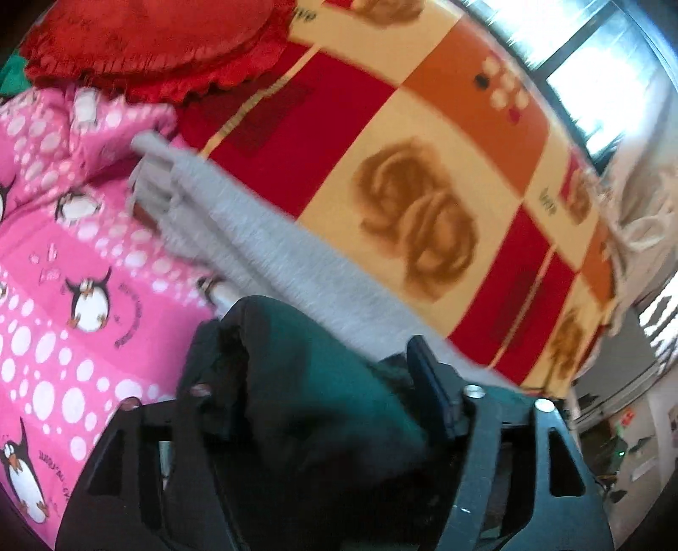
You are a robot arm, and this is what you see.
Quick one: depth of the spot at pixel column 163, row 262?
about 193 millimeters
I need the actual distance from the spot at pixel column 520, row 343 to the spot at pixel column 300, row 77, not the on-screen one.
about 577 millimeters
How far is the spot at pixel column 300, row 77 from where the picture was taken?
about 269 millimeters
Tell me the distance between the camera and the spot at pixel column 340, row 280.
about 276 millimeters
